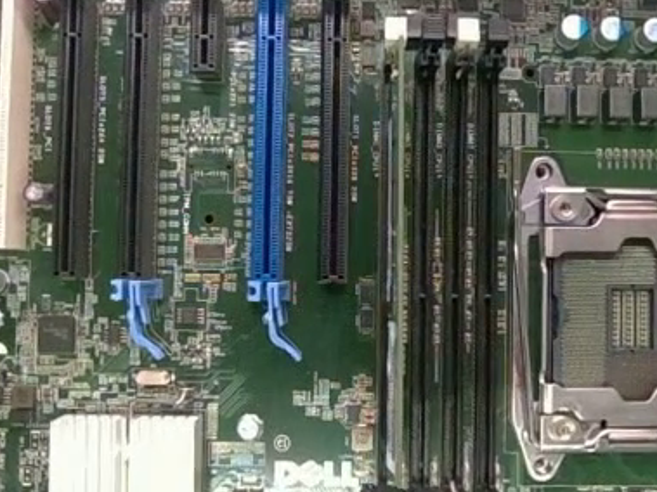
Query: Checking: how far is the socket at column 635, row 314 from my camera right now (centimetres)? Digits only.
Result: 21.6
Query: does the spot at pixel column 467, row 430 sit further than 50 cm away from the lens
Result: no
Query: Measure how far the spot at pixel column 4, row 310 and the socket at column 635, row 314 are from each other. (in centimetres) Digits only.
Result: 20.5
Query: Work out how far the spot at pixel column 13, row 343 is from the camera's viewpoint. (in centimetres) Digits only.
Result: 22.5
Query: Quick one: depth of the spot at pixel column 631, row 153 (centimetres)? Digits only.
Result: 22.0
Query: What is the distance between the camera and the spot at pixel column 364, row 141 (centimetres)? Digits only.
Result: 22.4
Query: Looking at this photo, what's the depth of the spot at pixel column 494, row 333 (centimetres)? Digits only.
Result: 21.7
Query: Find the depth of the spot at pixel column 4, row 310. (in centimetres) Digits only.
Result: 22.6
